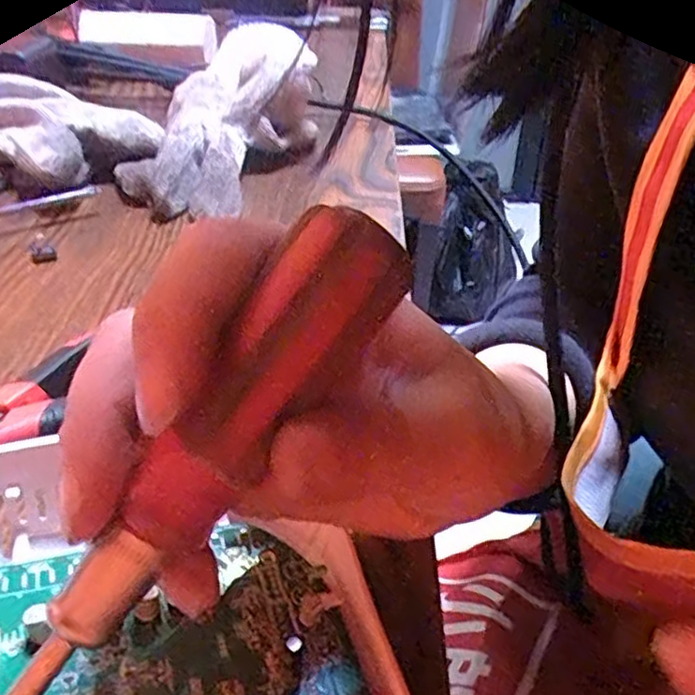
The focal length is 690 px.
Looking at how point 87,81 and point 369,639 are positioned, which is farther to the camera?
point 87,81

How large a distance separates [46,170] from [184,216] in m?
0.07

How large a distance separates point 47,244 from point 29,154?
0.06m

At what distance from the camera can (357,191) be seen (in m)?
0.41

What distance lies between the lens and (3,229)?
35.4 centimetres

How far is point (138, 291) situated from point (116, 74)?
0.33 metres

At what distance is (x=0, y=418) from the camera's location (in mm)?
230

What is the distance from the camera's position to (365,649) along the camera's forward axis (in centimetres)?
17.1

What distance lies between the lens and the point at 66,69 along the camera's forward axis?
1.606 feet

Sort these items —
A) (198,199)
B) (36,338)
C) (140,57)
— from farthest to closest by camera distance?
1. (140,57)
2. (198,199)
3. (36,338)

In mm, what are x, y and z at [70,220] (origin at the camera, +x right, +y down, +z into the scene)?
(-148, -68, 369)

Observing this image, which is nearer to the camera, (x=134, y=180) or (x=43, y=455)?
(x=43, y=455)

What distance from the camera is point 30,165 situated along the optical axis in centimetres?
36.7

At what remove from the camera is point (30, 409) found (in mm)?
229

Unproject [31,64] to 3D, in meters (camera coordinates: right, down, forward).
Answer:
(-0.201, -0.180, 0.440)

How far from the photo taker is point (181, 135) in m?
0.38

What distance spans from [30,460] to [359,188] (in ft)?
0.91

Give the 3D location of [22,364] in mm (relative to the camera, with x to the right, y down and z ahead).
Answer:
(-131, 7, 278)

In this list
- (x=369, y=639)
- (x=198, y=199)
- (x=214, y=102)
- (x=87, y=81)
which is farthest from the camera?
(x=87, y=81)

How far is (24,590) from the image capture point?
0.17 metres

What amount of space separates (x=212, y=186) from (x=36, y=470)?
0.22 metres

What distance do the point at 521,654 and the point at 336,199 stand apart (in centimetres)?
27.9
